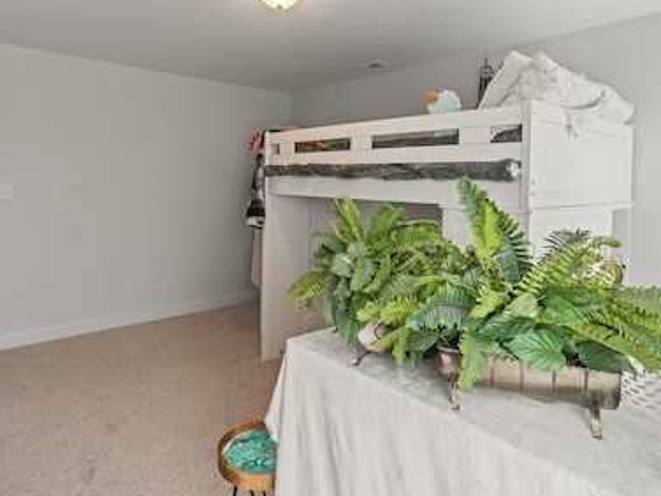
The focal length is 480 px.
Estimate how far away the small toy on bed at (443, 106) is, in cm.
238.9
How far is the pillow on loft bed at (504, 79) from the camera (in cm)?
228.7
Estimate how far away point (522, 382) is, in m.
1.002
